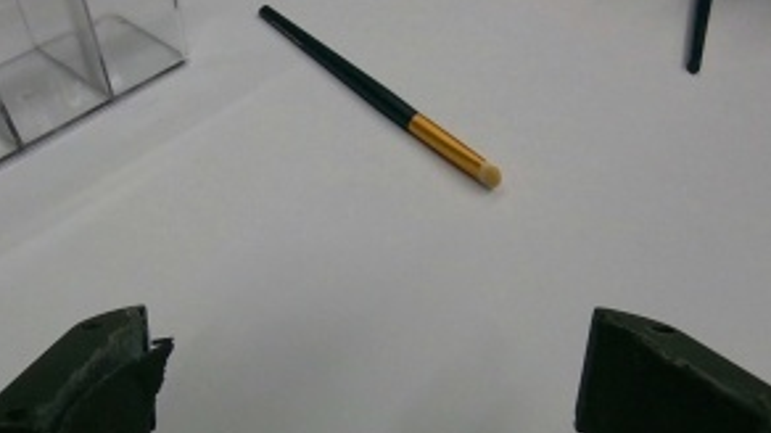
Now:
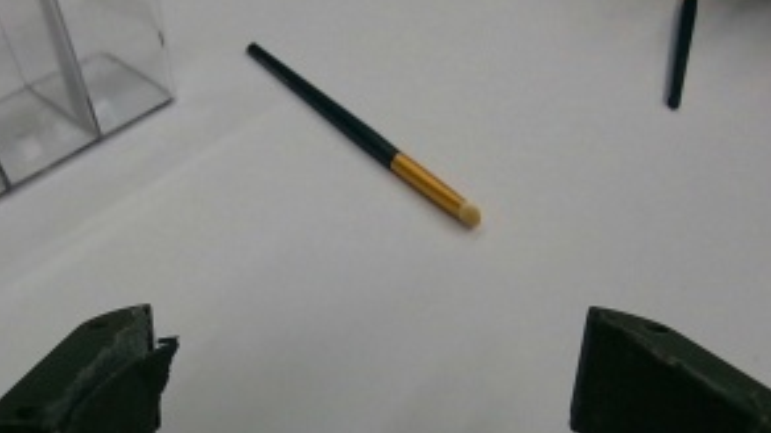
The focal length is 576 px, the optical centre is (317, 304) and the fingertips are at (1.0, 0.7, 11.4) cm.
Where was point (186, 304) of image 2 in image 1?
[195, 276]
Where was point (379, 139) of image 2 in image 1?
[395, 99]
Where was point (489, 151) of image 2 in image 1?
[508, 114]
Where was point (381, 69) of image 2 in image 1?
[396, 32]
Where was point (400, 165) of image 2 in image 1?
[417, 125]
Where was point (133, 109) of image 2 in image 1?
[145, 71]
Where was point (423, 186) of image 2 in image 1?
[442, 146]
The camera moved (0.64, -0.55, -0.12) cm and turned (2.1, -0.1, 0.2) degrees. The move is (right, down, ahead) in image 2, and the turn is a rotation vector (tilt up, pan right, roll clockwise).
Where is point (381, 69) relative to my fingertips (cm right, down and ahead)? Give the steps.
Same point in image 1: (396, 32)
Lens distortion: small
With the camera's turn undone = (396, 32) rotated by (-2.1, 0.1, -0.2) degrees = (395, 57)
Parallax in x = 395 − 381 = 14 px
Pixels from centre = 395 − 317 = 78 px
Depth = (focal length × move right − pixels from centre × move ahead) / parallax = (576 × 0.64 − 78 × (-0.12)) / 14 = (368.64 − (-9.36)) / 14 = 378 / 14 = 27.0 cm
Right of the camera = (x − centre x) × depth / focal length = (381 − 317) × 27.0 / 576 = 3.0 cm
Down from the camera = (y − centre y) × depth / focal length = (69 − 304) × 27.0 / 576 = -11.0 cm
From the fingertips = (right, down, depth) − fingertips = (3.0, -11.0, 27.0) − (1.0, 0.7, 11.4) = (2.0, -11.7, 15.6) cm
Between the fingers? no
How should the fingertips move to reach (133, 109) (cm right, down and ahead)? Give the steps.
Same point in image 1: (145, 71)
Lens distortion: small
With the camera's turn undone = (145, 71) rotated by (-2.1, 0.1, -0.2) degrees = (148, 96)
Parallax in x = 148 − 133 = 15 px
Pixels from centre = 148 − 317 = -169 px
Depth = (focal length × move right − pixels from centre × move ahead) / parallax = (576 × 0.64 − (-169) × (-0.12)) / 15 = (368.64 − 20.28) / 15 = 348.36 / 15 = 23.2 cm
Right of the camera = (x − centre x) × depth / focal length = (133 − 317) × 23.2 / 576 = -7.4 cm
Down from the camera = (y − centre y) × depth / focal length = (109 − 304) × 23.2 / 576 = -7.9 cm
From the fingertips = (right, down, depth) − fingertips = (-7.4, -7.9, 23.2) − (1.0, 0.7, 11.4) = (-8.4, -8.6, 11.8) cm
Between the fingers? no
